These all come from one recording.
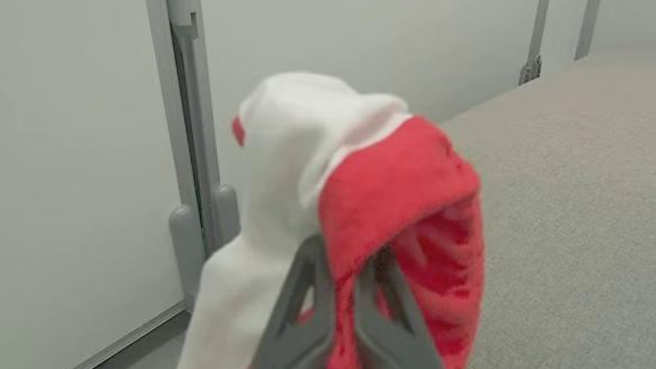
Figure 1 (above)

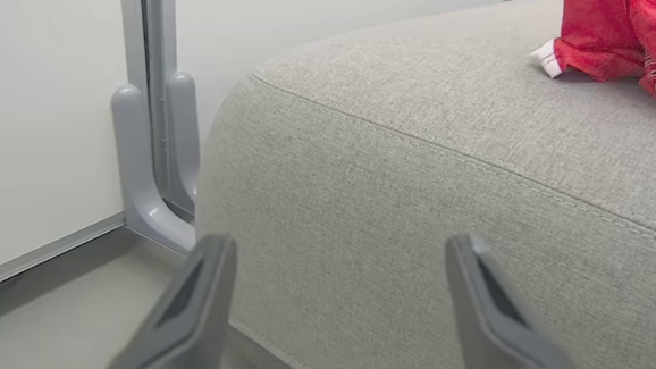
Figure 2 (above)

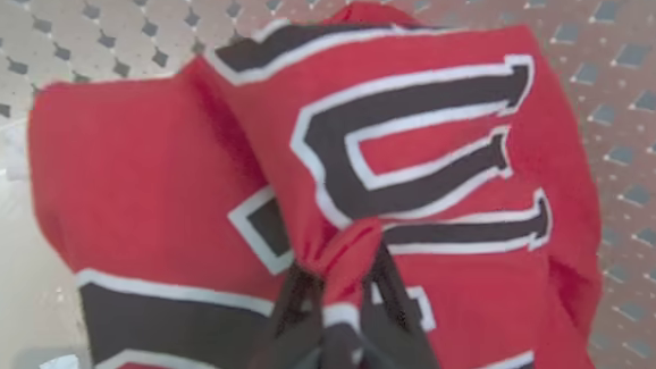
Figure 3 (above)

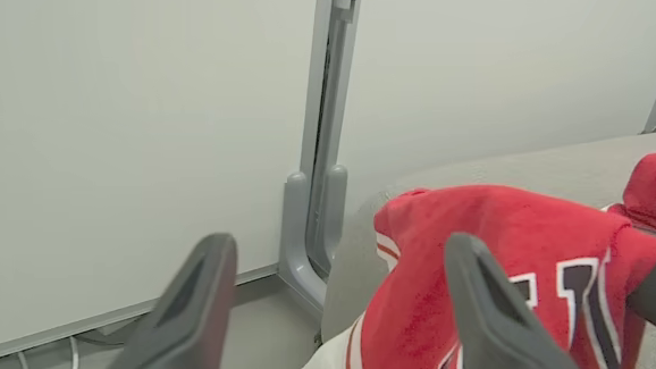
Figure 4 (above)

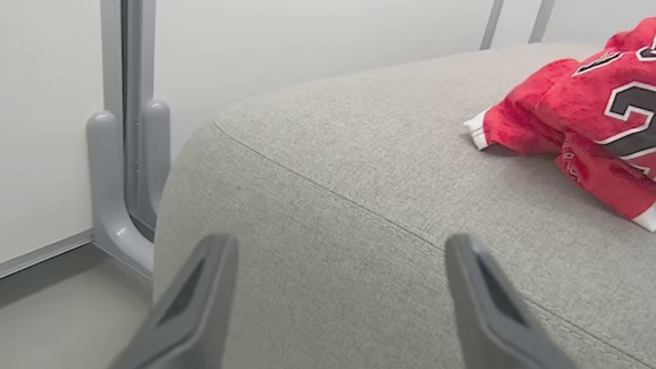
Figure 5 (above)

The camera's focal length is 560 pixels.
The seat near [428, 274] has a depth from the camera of 13.4 in.
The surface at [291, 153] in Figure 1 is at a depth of 3.7 in.
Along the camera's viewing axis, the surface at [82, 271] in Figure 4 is 28.7 in out.
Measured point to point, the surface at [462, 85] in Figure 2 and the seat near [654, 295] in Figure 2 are 7.2 in apart.
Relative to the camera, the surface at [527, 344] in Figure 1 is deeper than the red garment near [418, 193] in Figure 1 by 12.4 in.
